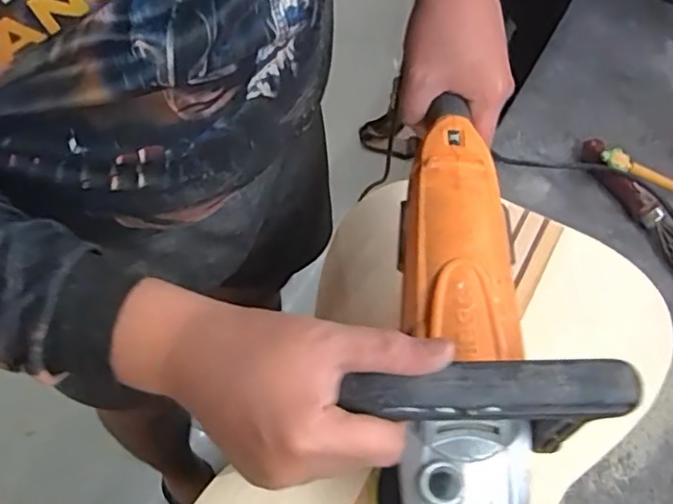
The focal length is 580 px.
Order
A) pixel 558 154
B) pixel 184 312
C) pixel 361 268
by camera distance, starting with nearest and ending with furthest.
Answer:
pixel 184 312, pixel 361 268, pixel 558 154

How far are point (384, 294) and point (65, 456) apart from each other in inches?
39.72

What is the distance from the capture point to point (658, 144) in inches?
27.12

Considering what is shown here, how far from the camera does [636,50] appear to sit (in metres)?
0.764

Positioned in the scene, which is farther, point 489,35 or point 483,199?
point 489,35

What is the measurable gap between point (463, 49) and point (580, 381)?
11.17 inches

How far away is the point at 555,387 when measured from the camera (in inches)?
11.02

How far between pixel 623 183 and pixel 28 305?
56.7cm

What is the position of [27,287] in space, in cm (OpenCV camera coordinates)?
(-15.4, 2.0, 29.9)

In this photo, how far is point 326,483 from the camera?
0.436 metres

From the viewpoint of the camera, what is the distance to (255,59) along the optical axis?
1.182 feet

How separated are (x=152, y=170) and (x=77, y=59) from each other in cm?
9.5

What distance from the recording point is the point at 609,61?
2.468 ft

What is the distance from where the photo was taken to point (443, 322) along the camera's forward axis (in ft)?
1.221

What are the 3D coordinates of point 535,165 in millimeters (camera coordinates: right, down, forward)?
(222, -91, 663)

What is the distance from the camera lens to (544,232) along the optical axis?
1.862ft

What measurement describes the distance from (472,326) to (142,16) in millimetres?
244

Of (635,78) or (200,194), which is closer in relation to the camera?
(200,194)

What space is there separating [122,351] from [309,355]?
0.101 metres

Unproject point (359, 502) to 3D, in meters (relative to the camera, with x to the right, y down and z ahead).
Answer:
(0.018, 0.196, 0.428)

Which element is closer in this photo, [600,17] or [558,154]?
[558,154]

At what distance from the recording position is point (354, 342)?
296 mm

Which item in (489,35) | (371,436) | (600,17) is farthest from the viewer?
(600,17)
